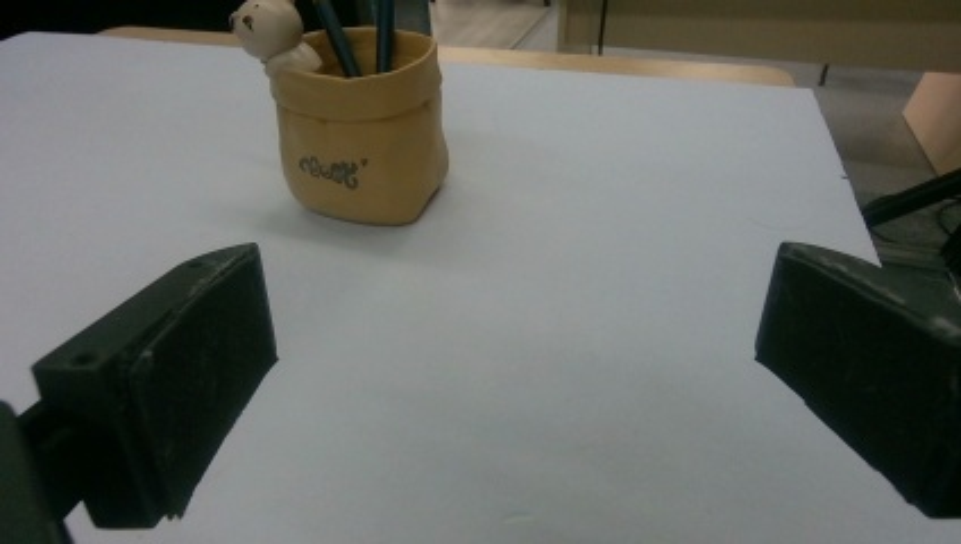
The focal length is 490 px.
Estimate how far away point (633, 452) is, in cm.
15.3
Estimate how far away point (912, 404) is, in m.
0.06
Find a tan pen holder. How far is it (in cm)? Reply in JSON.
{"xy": [361, 130], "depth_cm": 21.5}
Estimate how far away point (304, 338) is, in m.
0.20
